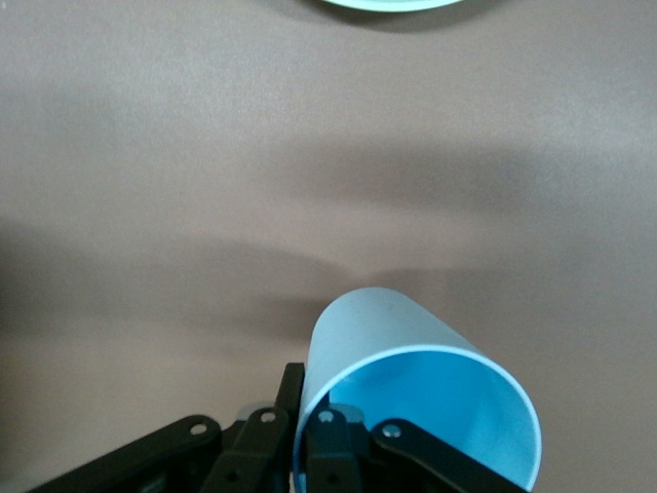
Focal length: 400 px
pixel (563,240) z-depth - 22.5cm
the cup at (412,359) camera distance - 20.3cm
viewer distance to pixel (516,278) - 23.1cm
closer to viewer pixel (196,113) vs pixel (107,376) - pixel (196,113)
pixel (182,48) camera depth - 19.8cm
